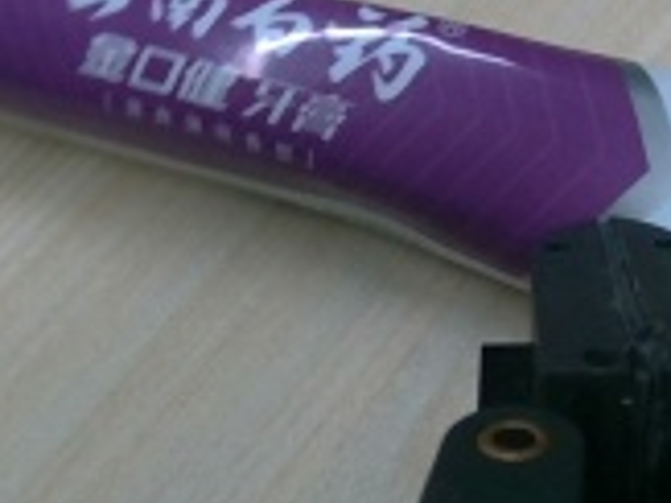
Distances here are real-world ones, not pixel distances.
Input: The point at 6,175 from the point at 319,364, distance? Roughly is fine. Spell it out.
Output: Sixty-four millimetres.
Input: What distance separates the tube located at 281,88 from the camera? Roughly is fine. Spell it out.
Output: One hundred eighteen millimetres.
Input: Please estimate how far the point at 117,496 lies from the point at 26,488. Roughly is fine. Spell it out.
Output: Thirteen millimetres.
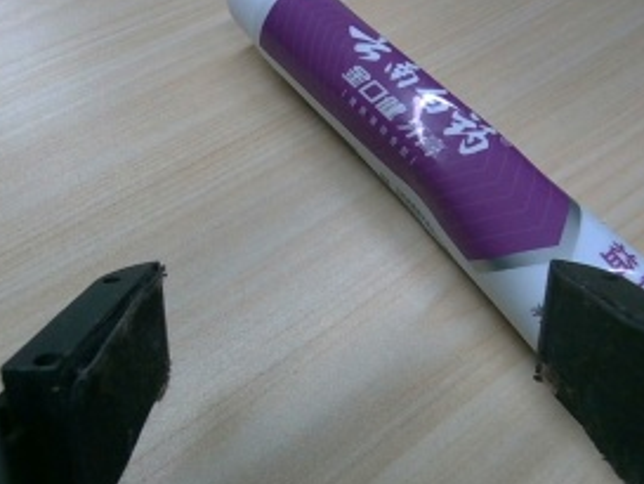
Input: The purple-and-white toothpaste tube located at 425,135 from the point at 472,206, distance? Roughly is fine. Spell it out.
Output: Twenty-three millimetres.
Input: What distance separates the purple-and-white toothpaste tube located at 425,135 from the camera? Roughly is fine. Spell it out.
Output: One hundred thirty-seven millimetres.
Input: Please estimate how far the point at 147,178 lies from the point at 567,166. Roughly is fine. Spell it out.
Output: One hundred thirty-six millimetres.
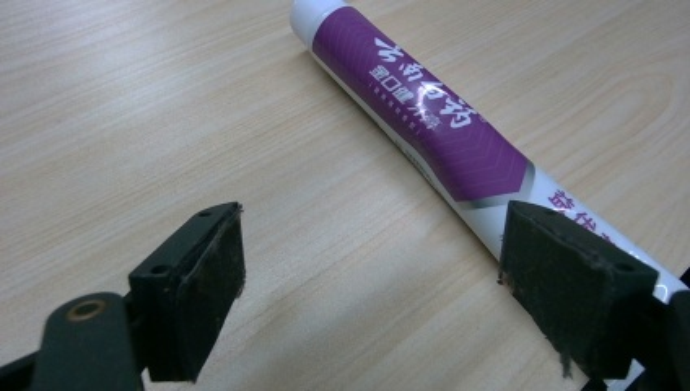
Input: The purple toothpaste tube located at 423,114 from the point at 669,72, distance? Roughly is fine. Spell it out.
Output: One hundred sixty-six millimetres.
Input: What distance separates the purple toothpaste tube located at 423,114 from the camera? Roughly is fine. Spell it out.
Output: One hundred thirty-six millimetres.
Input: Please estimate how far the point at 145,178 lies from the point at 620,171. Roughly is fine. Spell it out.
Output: Two hundred ten millimetres.
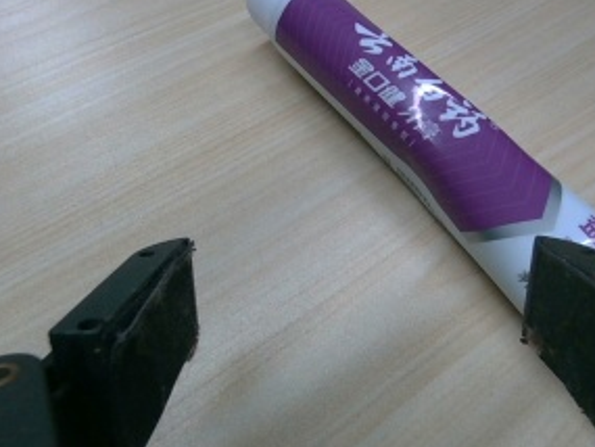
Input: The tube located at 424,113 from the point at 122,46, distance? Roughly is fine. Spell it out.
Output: One hundred thirty-two millimetres.
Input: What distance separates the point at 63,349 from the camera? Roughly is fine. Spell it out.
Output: Sixty-four millimetres.
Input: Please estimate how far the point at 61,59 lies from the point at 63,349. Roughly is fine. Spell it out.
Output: One hundred sixty-four millimetres.
